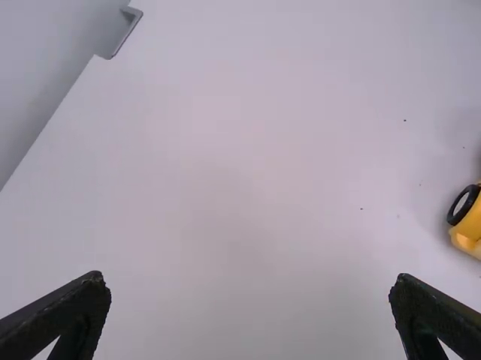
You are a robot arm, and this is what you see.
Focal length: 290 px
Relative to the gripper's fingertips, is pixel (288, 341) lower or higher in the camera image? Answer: lower
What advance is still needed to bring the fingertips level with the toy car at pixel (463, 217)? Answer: 0.069 metres
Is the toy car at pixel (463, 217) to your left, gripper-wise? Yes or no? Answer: no
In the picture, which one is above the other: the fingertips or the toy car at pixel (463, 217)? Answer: the toy car at pixel (463, 217)
